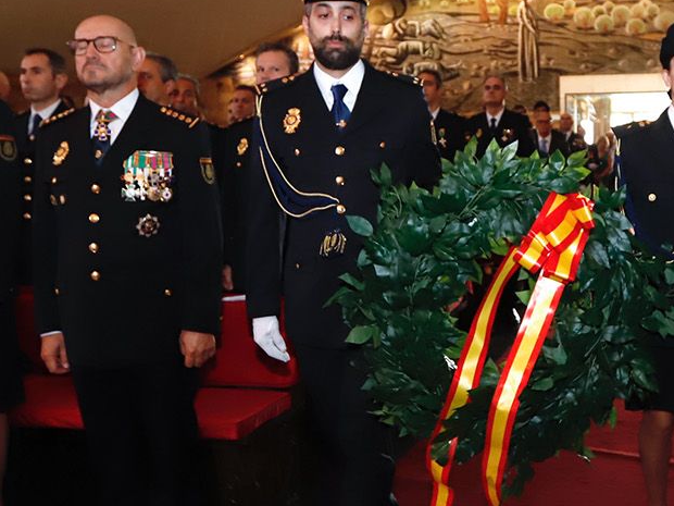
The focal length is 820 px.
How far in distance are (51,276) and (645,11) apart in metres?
16.3

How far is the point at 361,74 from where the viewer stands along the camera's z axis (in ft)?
8.43

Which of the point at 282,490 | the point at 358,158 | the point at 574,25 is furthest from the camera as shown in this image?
the point at 574,25

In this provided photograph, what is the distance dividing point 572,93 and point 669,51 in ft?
51.8

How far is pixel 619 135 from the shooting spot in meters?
2.54

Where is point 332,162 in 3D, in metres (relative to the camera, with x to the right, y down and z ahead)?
(0.00, -0.27, 2.49)

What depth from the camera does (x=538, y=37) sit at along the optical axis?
1753 centimetres

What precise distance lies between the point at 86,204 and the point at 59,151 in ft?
0.77

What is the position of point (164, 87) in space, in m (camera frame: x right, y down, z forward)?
(-0.96, -0.98, 5.11)

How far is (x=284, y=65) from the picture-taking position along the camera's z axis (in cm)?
475

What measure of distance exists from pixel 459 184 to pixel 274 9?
18.0 m

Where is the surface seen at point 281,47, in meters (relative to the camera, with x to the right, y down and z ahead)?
(-0.27, -1.13, 4.64)

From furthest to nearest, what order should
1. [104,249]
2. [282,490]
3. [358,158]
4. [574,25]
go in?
1. [574,25]
2. [282,490]
3. [104,249]
4. [358,158]

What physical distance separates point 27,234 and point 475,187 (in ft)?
10.2

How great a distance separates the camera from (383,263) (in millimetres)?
2065

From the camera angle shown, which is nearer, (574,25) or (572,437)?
(572,437)

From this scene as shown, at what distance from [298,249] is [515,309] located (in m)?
0.73

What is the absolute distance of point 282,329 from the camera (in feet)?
8.93

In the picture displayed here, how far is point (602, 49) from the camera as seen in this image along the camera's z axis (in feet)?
55.6

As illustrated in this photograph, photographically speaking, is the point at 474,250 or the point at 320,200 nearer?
the point at 474,250

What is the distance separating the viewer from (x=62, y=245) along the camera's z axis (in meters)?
3.02

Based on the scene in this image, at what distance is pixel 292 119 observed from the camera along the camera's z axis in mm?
2574
